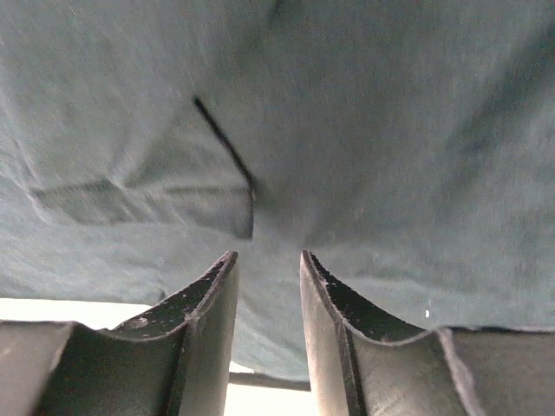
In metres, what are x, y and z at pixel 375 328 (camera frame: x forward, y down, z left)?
(0.069, 0.024, -0.020)

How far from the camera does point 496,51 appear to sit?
7.8cm

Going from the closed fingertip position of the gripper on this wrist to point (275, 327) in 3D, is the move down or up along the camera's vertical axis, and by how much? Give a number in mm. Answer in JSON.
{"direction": "down", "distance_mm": 61}

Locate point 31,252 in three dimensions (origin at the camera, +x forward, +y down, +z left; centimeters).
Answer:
(28.5, 3.5, 20.9)

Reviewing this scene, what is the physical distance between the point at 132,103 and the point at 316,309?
97 mm

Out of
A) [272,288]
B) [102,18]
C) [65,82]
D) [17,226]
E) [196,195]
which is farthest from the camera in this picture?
[17,226]

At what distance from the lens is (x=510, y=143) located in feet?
0.306

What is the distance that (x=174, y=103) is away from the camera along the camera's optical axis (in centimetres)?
11.7

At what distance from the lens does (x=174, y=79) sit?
109 mm

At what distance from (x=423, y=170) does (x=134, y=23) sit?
0.325 ft

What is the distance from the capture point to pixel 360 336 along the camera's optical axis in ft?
0.194

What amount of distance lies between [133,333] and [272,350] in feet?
0.745

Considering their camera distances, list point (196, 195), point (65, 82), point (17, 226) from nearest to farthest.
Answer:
point (65, 82)
point (196, 195)
point (17, 226)

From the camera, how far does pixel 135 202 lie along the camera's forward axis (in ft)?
0.569

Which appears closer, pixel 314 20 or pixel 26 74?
pixel 314 20

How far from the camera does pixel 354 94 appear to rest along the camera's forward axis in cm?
9.7

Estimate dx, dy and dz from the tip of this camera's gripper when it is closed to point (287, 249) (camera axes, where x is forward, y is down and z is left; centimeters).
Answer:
(1.7, -0.1, -0.9)

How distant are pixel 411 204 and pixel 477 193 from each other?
0.021 metres

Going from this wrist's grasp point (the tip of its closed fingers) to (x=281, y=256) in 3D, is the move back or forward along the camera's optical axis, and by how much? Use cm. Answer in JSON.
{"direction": "forward", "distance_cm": 2.4}

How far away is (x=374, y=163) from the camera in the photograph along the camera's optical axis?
0.369ft

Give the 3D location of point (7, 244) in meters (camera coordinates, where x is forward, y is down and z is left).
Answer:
(0.289, 0.029, 0.233)

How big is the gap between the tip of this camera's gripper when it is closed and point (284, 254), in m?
0.022

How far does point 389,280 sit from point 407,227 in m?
0.038

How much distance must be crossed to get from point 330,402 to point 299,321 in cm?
14.7

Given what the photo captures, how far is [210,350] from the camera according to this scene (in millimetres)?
81

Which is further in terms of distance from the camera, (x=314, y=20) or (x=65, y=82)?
(x=65, y=82)
